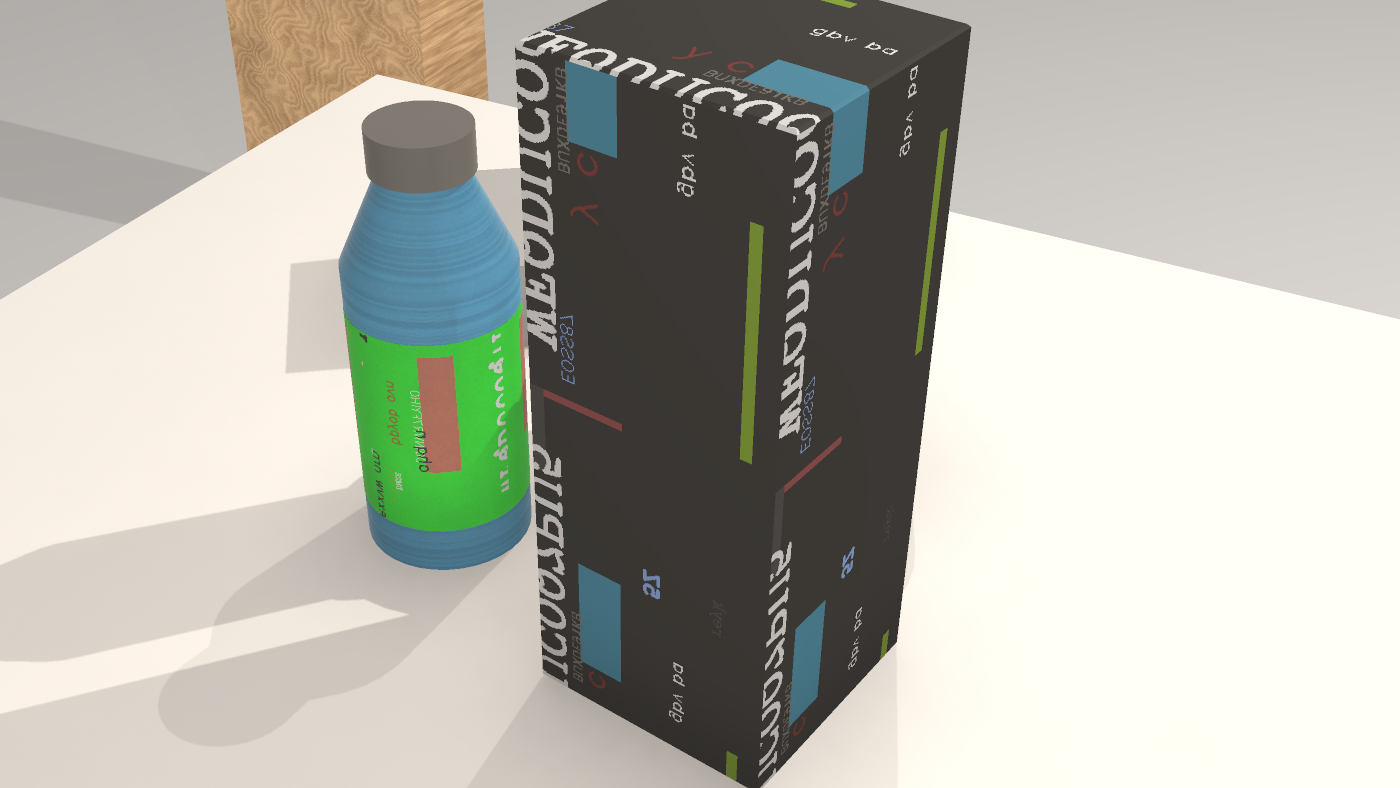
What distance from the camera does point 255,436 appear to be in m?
0.545

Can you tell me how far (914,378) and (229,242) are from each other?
1.139ft

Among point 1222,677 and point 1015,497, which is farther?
point 1015,497

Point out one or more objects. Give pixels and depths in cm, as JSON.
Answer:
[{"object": "bottle", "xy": [436, 345], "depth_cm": 44.7}]

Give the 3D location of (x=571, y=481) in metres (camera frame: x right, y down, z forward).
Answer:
(-0.032, 0.022, 0.408)

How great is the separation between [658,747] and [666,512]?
78 mm

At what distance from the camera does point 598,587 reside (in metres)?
0.421

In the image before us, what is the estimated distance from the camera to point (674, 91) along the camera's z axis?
331 mm

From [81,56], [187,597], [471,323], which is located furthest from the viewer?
[81,56]

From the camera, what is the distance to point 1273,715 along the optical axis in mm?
449

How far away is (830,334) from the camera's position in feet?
1.182

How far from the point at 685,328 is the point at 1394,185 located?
2.096 metres

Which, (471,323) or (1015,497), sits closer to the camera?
(471,323)

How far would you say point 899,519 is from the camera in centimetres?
43.6

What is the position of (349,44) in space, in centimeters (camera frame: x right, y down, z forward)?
(-38.4, -38.3, 179.5)

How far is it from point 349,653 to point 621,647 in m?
0.086

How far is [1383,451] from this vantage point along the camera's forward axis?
1.812 ft

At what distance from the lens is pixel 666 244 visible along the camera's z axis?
0.351m
